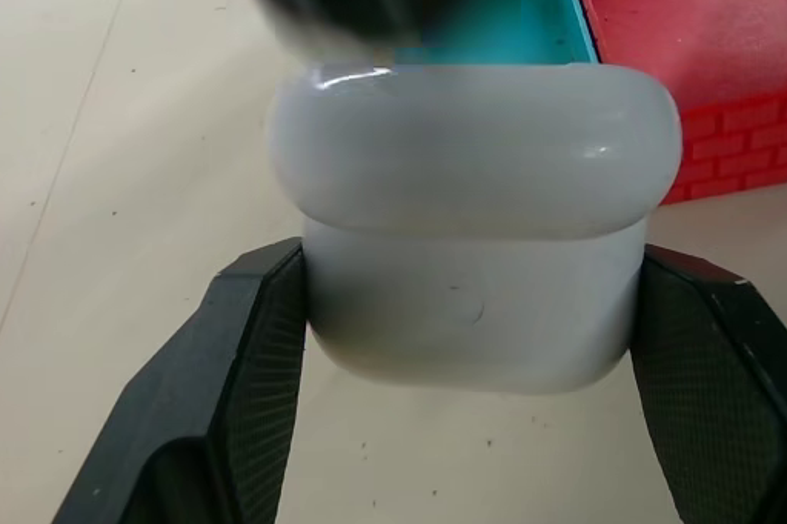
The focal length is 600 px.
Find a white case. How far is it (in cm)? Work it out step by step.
Pixel: (471, 229)
Endpoints: (305, 233), (646, 227)
Size in the image = √((646 − 305)² + (233 − 227)²) = 341 px
Physical size ≈ 5.0 cm
Distance = focal length × physical size ÷ size in the image = 600 × 5.0 ÷ 341 = 8.8 cm
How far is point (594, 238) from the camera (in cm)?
8.1
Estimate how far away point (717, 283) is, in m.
0.076
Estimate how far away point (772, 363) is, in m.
0.064
